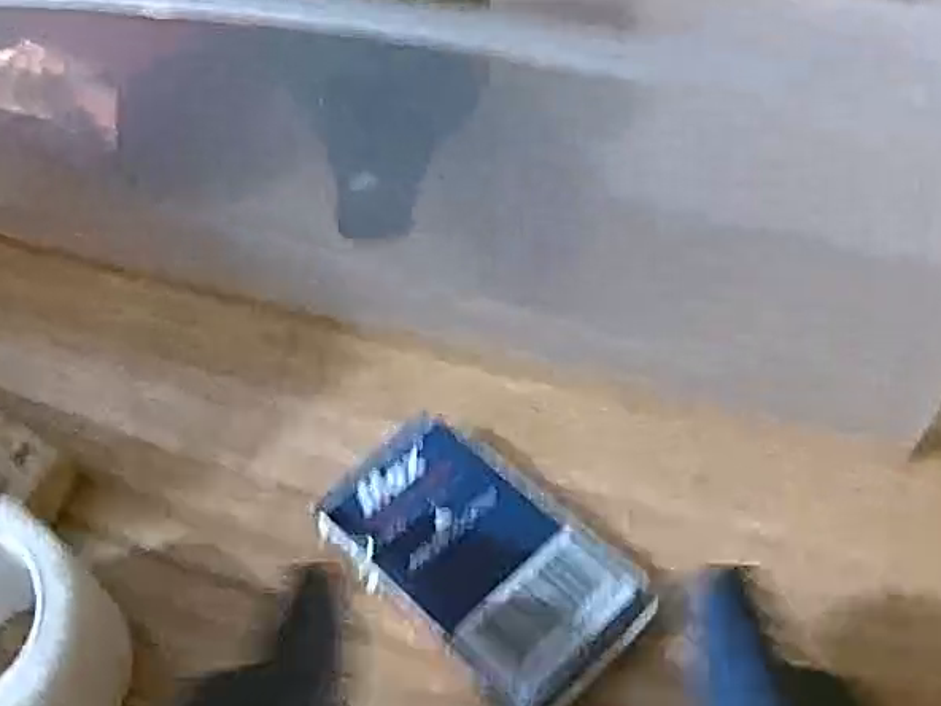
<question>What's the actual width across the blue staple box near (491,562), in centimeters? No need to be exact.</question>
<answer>3 centimeters</answer>
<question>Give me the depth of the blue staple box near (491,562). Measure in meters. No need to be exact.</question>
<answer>0.15 meters</answer>
